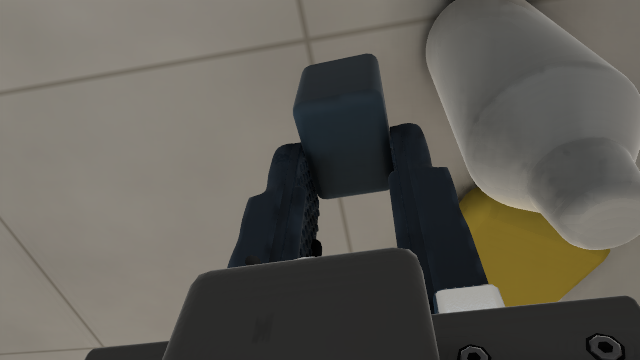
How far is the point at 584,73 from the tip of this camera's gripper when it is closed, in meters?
0.092

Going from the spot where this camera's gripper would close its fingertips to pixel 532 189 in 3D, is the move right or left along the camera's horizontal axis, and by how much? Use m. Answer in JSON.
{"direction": "right", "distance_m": 0.066}

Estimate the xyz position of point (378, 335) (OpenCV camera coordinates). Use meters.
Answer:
(0.006, 0.016, 0.045)

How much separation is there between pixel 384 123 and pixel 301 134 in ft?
0.090

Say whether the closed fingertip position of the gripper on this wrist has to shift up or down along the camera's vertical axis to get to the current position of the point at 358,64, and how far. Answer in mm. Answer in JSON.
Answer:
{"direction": "up", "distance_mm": 37}

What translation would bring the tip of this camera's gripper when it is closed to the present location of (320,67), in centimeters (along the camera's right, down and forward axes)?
(-1.2, -3.7, 0.4)

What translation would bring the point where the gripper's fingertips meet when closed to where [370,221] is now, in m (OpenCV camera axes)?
(0.033, 0.042, 0.224)

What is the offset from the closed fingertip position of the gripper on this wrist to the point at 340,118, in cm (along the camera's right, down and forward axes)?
(-0.5, -1.5, -1.9)

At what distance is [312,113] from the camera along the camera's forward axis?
0.454 ft

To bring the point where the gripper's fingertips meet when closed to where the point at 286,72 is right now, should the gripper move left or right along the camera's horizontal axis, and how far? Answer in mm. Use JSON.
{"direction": "left", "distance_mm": 35}

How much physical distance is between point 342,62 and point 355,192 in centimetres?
4.9

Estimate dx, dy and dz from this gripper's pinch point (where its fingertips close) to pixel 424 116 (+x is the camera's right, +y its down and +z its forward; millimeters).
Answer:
(65, -42, 161)

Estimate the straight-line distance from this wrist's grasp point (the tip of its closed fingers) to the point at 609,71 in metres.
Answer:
0.102

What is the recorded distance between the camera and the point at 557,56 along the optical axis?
0.167m

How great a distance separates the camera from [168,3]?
28.2cm

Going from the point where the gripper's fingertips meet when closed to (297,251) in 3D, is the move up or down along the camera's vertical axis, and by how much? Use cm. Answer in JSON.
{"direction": "down", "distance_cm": 2.3}

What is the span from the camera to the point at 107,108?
0.330 meters

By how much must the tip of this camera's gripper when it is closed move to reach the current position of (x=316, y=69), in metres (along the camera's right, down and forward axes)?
(-0.013, -0.036, 0.003)

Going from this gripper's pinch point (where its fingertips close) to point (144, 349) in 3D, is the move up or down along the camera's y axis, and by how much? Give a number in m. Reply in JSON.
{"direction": "down", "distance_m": 0.036}
